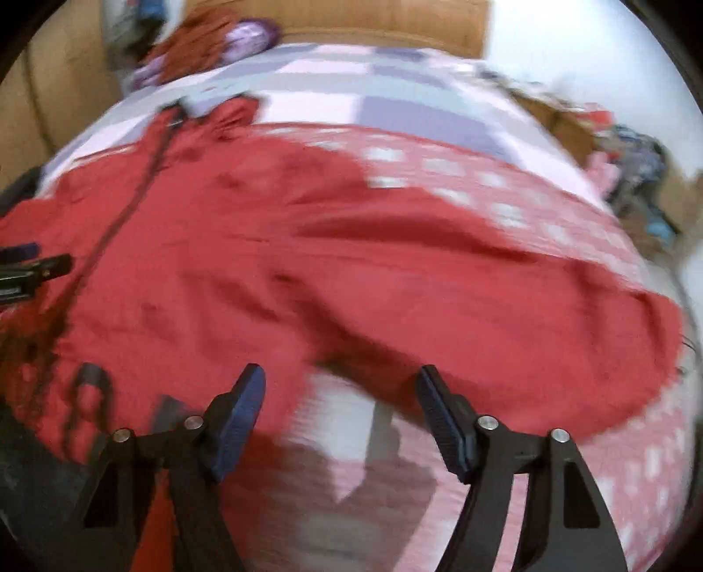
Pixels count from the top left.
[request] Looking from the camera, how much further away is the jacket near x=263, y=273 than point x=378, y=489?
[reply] 4.4cm
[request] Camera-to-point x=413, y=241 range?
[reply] 16.3cm
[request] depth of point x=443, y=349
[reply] 12.5cm
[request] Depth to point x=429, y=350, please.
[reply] 12.4cm
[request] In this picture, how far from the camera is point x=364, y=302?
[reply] 13.6cm
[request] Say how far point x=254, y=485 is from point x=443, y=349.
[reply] 11.6cm
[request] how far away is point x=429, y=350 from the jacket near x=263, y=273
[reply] 9.8cm
